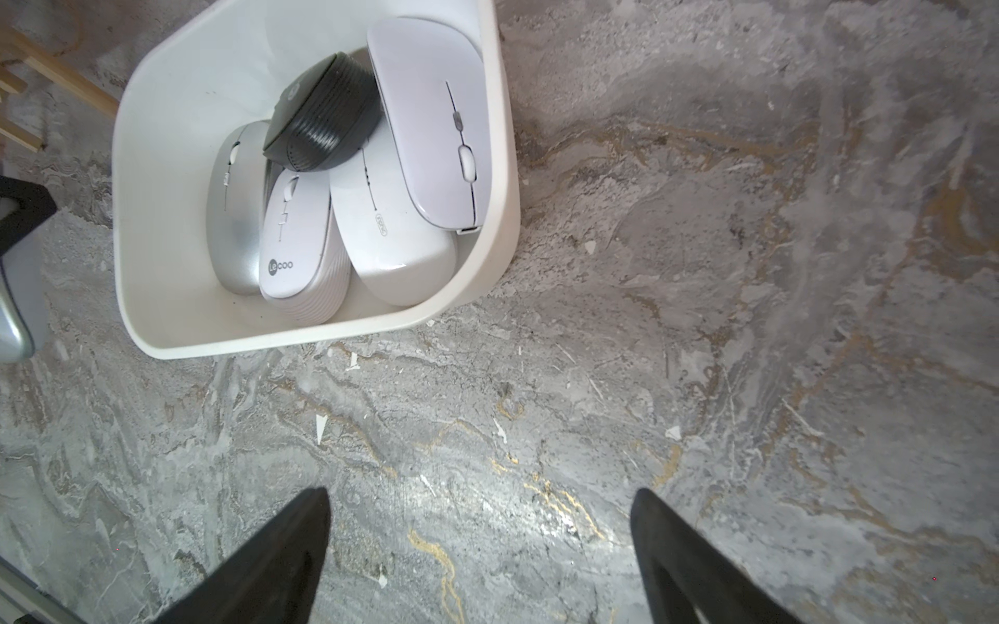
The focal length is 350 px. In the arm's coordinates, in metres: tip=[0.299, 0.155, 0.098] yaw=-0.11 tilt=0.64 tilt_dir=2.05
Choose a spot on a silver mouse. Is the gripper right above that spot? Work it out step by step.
Silver mouse: pixel (241, 183)
Where the gripper would land: (549, 425)
Offset right in the picture ≈ -0.205 m
Offset up in the picture ≈ 0.137 m
Picture right, in the arm's axes = (cos(yaw), sin(yaw)) = (cos(-0.11), sin(-0.11)) = (0.994, -0.110)
Picture up, in the arm's axes = (-sin(yaw), cos(yaw)) = (0.110, 0.994)
Move = offset right × picture right + offset up × picture up = -0.205 × (0.994, -0.110) + 0.137 × (0.110, 0.994) = (-0.189, 0.159) m
New position = tip + move = (0.299, 0.155) + (-0.189, 0.159) = (0.110, 0.314) m
Length of the move = √((-0.189)² + 0.159²) = 0.247 m
Lined up (within 0.02 m)? 0.247 ≥ 0.02, so no
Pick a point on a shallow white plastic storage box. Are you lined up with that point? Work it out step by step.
Shallow white plastic storage box: pixel (213, 76)
Where the gripper would land: (549, 425)
Offset right in the picture ≈ -0.187 m
Offset up in the picture ≈ 0.185 m
Picture right, in the arm's axes = (cos(yaw), sin(yaw)) = (cos(-0.11), sin(-0.11)) = (0.994, -0.110)
Picture up, in the arm's axes = (-sin(yaw), cos(yaw)) = (0.110, 0.994)
Move = offset right × picture right + offset up × picture up = -0.187 × (0.994, -0.110) + 0.185 × (0.110, 0.994) = (-0.166, 0.204) m
New position = tip + move = (0.299, 0.155) + (-0.166, 0.204) = (0.133, 0.359) m
Length of the move = √((-0.166)² + 0.204²) = 0.263 m
Lined up (within 0.02 m)? 0.263 ≥ 0.02, so no
